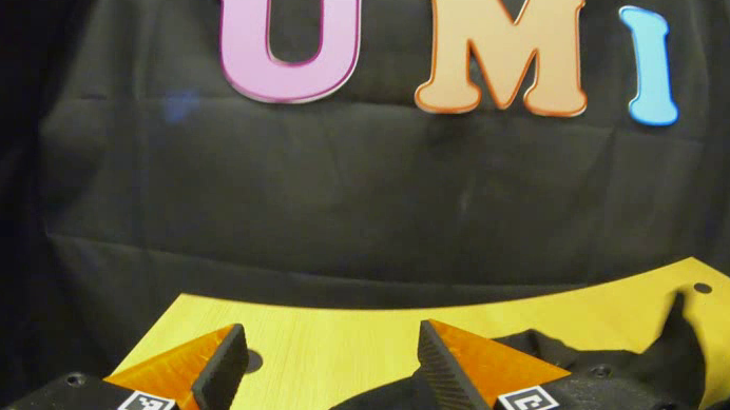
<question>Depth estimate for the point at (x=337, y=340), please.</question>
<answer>That's 0.392 meters.</answer>
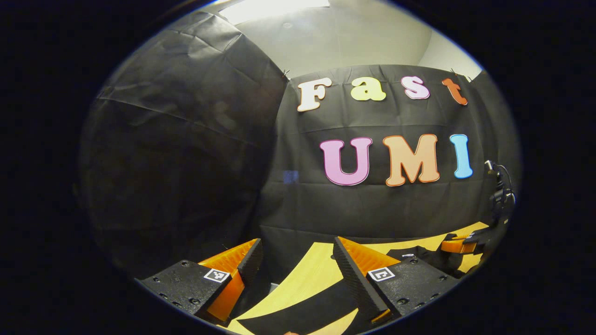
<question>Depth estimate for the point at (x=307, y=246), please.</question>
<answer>That's 0.840 meters.</answer>
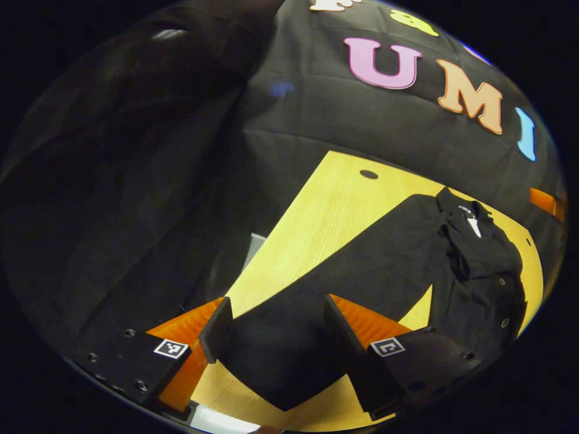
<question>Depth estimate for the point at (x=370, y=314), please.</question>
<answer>That's 0.103 meters.</answer>
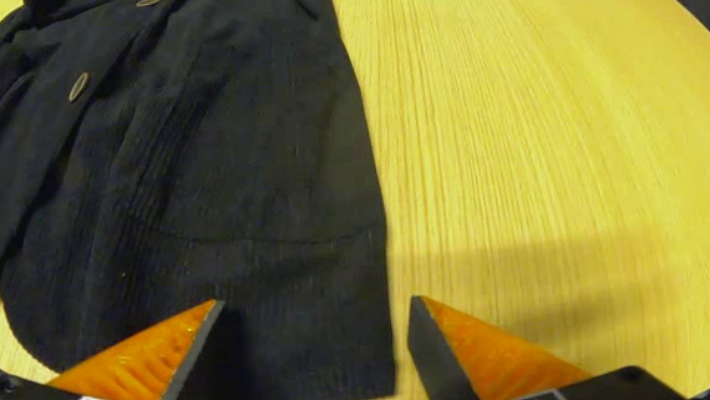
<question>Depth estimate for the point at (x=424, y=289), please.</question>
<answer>That's 0.167 meters.</answer>
